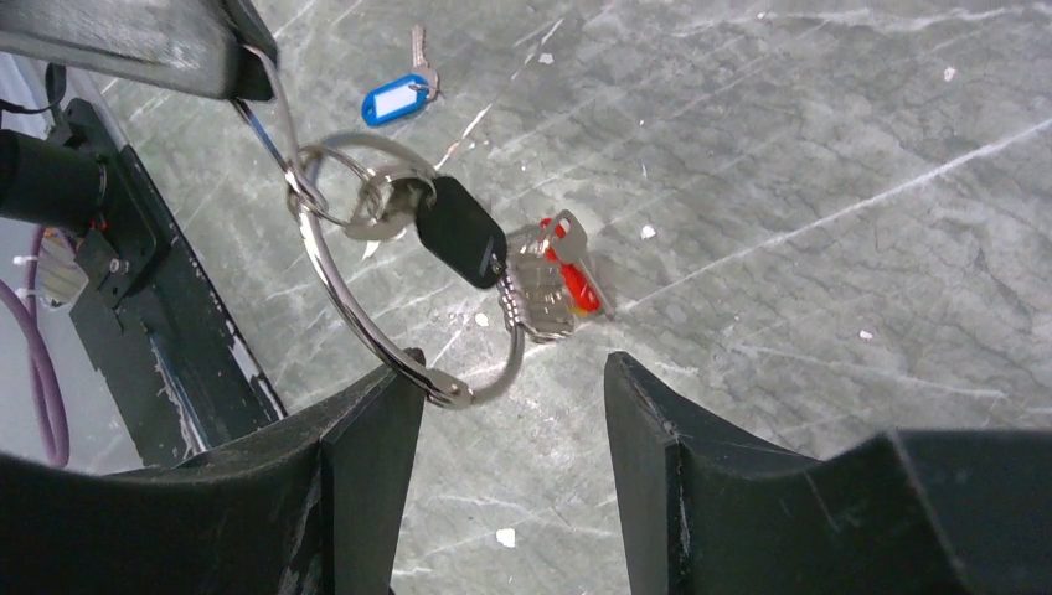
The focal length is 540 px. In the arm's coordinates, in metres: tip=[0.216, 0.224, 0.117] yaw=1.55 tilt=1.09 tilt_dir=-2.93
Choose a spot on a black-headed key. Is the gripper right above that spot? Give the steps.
Black-headed key: pixel (458, 229)
Where the gripper would land: (622, 372)
Gap right in the image ≈ -0.013 m
Gap up in the image ≈ 0.037 m
Image right, in the arm's axes = (cos(yaw), sin(yaw)) = (cos(1.55), sin(1.55)) = (0.021, 1.000)
Image up, in the arm's axes = (-sin(yaw), cos(yaw)) = (-1.000, 0.021)
Move = gap right * image right + gap up * image up = -0.013 * (0.021, 1.000) + 0.037 * (-1.000, 0.021) = (-0.037, -0.012) m
Target = tip + move = (0.216, 0.224) + (-0.037, -0.012) = (0.179, 0.212) m
Distance to move = sqrt((-0.037)^2 + (-0.012)^2) = 0.039 m
Lined up (within 0.02 m)? 0.039 >= 0.02, so no
